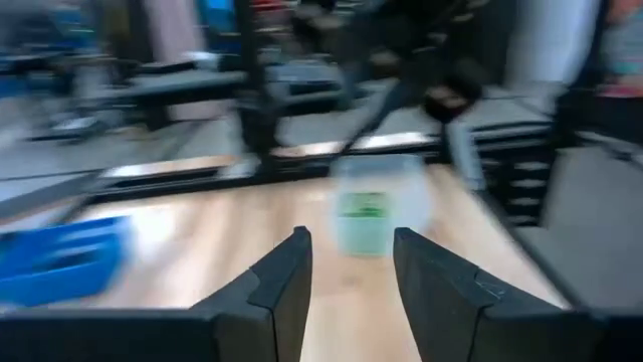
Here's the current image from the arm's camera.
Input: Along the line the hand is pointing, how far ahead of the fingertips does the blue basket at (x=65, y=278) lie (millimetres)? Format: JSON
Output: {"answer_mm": 237}
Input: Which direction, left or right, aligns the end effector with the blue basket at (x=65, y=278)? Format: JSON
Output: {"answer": "left"}
